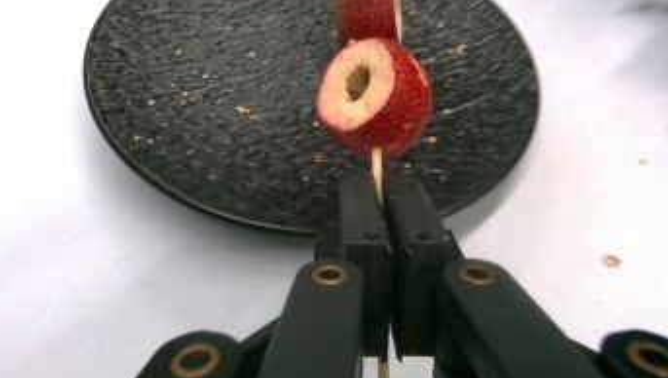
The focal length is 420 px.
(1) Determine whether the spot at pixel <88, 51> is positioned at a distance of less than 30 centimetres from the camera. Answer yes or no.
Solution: Yes.
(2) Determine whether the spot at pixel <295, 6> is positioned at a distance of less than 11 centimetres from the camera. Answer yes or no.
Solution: No.
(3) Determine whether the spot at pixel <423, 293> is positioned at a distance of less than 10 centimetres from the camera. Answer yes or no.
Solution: Yes.
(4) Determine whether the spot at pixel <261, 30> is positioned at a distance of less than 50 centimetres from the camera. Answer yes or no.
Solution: Yes.
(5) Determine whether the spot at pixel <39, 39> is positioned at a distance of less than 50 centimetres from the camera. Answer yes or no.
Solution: Yes.
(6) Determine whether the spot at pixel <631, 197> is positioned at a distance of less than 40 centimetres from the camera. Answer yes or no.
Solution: Yes.
